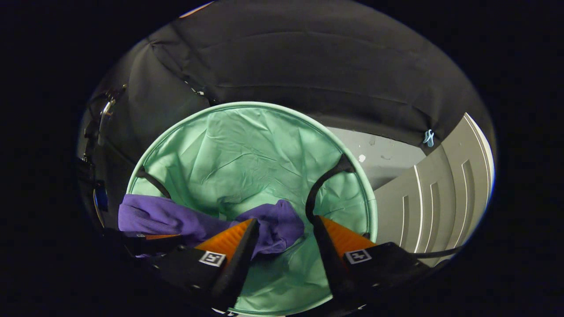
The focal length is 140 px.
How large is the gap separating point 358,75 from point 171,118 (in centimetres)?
104.1

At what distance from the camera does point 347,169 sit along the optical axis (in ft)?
0.54

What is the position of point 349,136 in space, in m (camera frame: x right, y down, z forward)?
(0.423, -0.183, 0.822)

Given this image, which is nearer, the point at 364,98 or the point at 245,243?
the point at 245,243

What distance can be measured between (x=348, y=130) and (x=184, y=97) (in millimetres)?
1051

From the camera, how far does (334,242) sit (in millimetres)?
89

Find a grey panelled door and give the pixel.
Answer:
(440, 185)

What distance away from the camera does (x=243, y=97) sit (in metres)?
0.74

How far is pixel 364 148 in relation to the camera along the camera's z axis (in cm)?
79.0

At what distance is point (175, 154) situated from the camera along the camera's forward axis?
8.93 inches

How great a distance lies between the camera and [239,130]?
0.851 ft

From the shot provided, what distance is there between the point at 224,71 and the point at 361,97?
29.41 inches

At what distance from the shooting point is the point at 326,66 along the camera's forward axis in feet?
1.55

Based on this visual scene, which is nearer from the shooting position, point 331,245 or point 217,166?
point 331,245

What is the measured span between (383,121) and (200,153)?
0.98 meters

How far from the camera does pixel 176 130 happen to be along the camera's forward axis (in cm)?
20.4

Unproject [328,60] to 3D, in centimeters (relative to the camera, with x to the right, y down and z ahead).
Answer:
(19.5, -50.3, 43.6)

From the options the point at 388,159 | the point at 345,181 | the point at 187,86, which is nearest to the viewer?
the point at 345,181
